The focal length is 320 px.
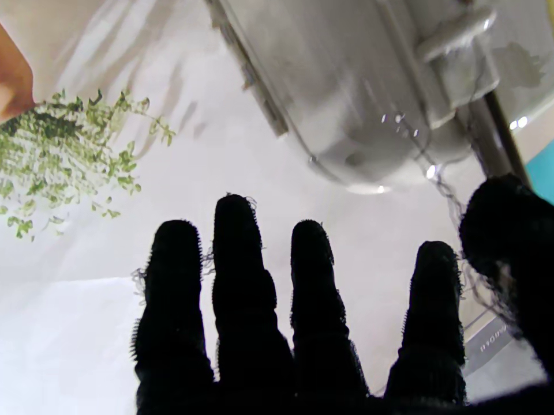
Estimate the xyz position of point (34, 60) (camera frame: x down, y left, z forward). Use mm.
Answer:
(-132, 216, 295)

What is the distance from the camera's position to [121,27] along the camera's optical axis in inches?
11.88

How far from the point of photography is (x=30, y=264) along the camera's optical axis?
0.317 m

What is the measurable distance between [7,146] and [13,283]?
5.15 inches

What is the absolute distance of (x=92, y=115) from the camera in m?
0.306

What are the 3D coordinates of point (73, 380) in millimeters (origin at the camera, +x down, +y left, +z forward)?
(183, 215, 340)

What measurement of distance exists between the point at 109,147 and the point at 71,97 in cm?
5.4

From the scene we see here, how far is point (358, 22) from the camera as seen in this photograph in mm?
108

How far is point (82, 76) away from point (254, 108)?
160 mm

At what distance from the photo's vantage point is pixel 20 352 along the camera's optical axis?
0.327 metres

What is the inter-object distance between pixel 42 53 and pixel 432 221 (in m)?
0.435

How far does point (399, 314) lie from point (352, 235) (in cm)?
12.7

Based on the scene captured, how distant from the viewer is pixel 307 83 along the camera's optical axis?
4.89 inches

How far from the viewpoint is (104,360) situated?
1.125ft

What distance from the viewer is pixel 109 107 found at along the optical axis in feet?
1.010

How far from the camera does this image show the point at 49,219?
12.36 inches

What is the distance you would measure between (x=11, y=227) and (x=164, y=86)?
0.197 meters

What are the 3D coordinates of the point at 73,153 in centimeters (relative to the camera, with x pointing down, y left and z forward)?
(-5.1, 19.1, 30.8)
